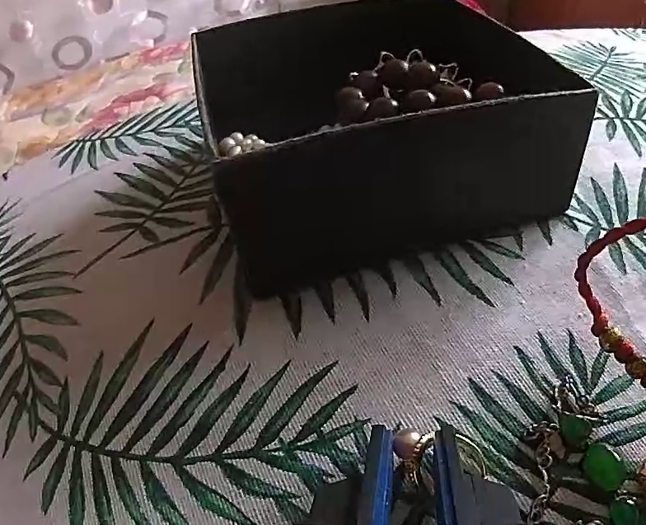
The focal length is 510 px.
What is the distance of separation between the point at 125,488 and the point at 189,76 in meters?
1.098

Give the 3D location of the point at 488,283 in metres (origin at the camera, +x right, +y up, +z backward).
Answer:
(0.056, -0.007, -0.165)

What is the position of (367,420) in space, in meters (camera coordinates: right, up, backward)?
(0.012, -0.044, -0.135)

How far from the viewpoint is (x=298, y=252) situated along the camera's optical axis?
0.160 metres

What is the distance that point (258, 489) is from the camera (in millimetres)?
124

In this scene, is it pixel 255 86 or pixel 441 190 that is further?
pixel 255 86

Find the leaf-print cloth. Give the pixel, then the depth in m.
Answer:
(126,380), 0.156 m

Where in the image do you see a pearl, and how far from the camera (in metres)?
[409, 445], 0.122 metres

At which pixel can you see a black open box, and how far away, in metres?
[405, 184], 0.153 metres

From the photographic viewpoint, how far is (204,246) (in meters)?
0.196

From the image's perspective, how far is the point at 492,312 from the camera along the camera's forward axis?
15.6 centimetres

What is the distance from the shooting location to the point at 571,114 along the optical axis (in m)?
0.149

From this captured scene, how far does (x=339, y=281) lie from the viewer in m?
0.173

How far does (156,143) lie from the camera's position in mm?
262

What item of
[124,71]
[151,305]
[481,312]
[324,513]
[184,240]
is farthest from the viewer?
[124,71]

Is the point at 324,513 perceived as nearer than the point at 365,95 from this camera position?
Yes

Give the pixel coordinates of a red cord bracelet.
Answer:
(636, 368)

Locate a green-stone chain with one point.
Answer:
[595, 467]

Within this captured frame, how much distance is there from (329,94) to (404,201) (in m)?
0.110

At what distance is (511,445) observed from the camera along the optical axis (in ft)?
0.402

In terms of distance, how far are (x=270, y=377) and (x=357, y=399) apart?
0.027 metres

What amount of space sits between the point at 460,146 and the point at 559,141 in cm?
4.0
